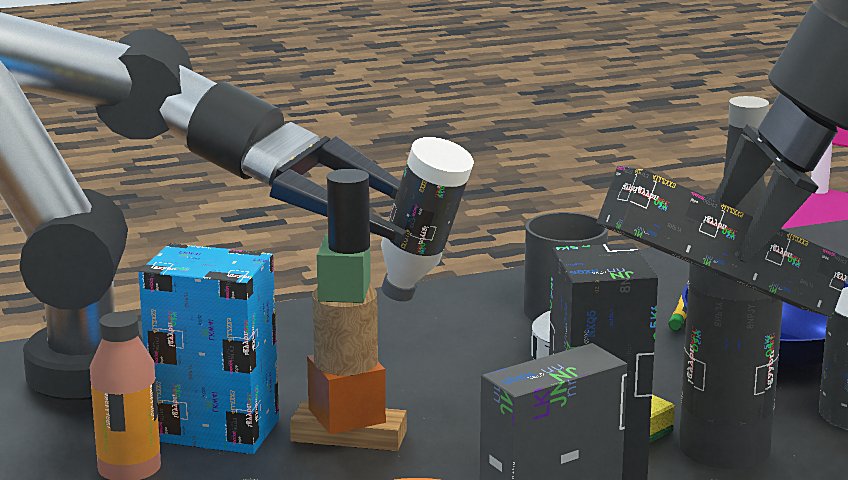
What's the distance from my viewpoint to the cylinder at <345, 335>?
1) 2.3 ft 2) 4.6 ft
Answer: 2
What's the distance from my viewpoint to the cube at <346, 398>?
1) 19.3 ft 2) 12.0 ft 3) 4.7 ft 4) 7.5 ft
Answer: 3
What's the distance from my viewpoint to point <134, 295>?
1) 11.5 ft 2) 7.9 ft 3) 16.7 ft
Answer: 1
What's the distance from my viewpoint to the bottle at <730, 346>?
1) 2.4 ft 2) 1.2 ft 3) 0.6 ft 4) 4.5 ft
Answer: 4
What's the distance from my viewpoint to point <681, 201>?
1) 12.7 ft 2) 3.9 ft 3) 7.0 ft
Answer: 2
